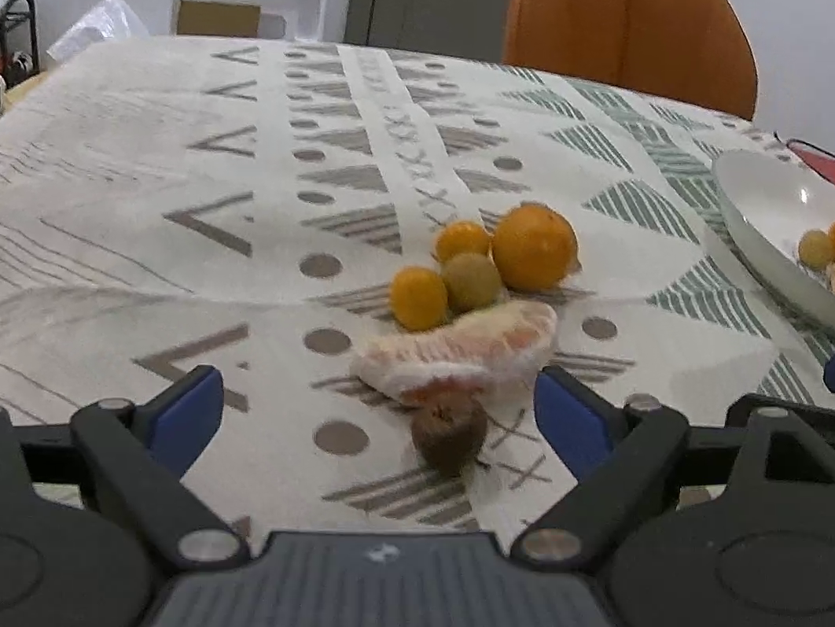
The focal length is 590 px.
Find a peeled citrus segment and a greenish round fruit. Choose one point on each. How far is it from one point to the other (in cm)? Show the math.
Peeled citrus segment: pixel (455, 355), depth ≈ 21.0 cm
Greenish round fruit: pixel (470, 280), depth ≈ 24.8 cm
Offset across the image ≈ 2.7 cm
Depth offset = 24.8 - 21.0 = 3.8 cm
Straight-line distance = sqrt(offset across the image^2 + depth offset^2) = sqrt(2.7^2 + 3.8^2) = 4.7 cm
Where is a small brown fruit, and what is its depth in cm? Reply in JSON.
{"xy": [449, 433], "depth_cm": 18.0}
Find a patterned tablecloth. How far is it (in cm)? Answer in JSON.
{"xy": [89, 182], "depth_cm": 28.6}
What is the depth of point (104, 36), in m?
1.416
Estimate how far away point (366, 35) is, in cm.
170.8
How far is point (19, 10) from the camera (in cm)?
149.0
